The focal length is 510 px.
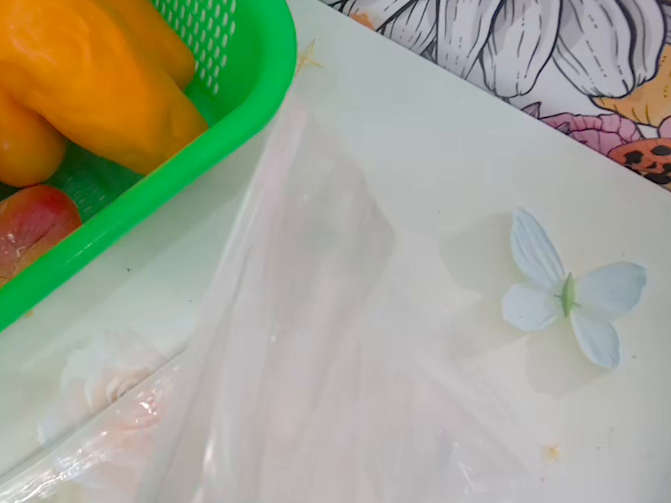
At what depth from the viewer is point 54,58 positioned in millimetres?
241

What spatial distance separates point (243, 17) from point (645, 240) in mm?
333

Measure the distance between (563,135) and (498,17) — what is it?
0.105 metres

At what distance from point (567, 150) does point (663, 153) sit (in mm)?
63

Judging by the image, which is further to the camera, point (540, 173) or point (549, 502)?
point (540, 173)

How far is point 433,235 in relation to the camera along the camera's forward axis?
15.48 inches

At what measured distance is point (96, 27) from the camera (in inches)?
9.77

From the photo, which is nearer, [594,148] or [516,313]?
[516,313]

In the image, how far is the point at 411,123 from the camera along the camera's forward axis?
0.415m

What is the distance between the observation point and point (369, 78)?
1.364 ft

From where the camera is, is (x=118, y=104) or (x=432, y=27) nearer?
(x=118, y=104)

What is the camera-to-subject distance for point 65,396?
0.939ft

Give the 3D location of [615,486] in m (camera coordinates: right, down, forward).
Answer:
(0.179, 0.147, 0.375)

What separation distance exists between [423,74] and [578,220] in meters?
0.154

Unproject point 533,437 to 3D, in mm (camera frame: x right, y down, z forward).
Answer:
(127, 118, 369)

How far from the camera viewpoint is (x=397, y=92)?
41.9cm

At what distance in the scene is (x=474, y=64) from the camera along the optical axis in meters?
0.438
